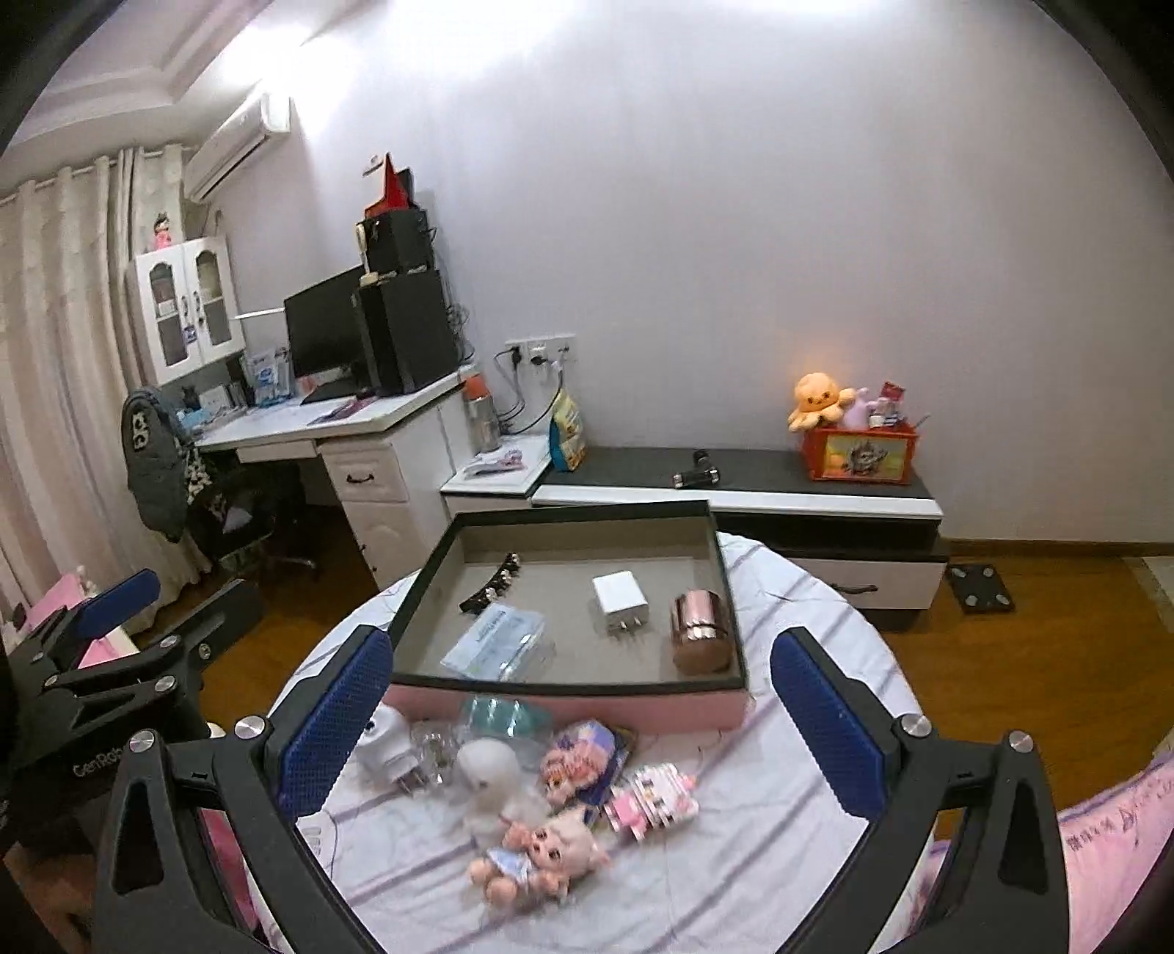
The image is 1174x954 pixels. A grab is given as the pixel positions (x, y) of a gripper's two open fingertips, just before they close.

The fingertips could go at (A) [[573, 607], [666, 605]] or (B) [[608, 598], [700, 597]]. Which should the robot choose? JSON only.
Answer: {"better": "A", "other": "finger_hits_object"}

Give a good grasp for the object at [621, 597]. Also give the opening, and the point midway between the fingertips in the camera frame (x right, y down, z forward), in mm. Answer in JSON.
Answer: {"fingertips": [[589, 614], [649, 598]], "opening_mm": 58, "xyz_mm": [38, 96, 409]}

